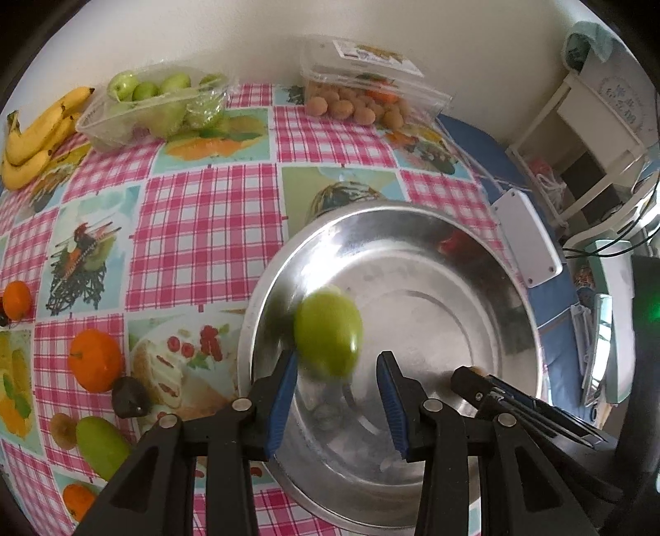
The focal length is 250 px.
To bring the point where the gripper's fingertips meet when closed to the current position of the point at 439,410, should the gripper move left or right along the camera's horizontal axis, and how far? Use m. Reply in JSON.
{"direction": "right", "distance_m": 0.035}

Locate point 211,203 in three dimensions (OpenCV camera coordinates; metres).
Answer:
(-0.098, -0.069, 0.176)

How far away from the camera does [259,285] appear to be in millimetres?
131

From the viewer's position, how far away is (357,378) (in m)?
0.158

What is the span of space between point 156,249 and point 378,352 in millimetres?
178

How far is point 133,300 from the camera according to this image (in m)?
0.136

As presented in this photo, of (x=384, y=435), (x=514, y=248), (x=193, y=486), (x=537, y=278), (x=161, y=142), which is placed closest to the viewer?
(x=193, y=486)

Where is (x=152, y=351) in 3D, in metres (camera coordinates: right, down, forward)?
(-0.118, 0.040, 0.130)

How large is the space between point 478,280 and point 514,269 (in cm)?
9.2

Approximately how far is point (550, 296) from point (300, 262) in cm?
32.5

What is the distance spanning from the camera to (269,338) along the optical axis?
0.134 metres

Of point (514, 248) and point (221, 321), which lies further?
point (514, 248)

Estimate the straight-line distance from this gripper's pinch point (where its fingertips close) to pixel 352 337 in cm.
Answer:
1.4

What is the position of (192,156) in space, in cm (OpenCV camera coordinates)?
(-13.4, -12.6, 18.6)

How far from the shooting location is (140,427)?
11.0 centimetres

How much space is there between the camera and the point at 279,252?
14.1cm

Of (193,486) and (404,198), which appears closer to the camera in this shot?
(193,486)

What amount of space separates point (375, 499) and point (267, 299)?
142 mm

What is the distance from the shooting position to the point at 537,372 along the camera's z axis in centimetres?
15.7

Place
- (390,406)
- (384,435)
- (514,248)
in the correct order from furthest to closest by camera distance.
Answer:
(514,248) → (384,435) → (390,406)

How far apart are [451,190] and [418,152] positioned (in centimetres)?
6.2

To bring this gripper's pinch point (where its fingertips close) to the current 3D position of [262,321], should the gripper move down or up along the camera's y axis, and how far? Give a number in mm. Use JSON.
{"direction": "up", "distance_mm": 18}

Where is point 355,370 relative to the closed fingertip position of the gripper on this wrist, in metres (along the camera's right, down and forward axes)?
(0.014, 0.018, 0.029)

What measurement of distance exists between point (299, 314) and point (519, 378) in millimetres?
193

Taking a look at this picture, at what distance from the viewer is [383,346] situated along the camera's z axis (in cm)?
17.1

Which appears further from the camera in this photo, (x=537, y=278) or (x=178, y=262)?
(x=537, y=278)

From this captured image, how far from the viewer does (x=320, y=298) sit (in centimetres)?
14.1
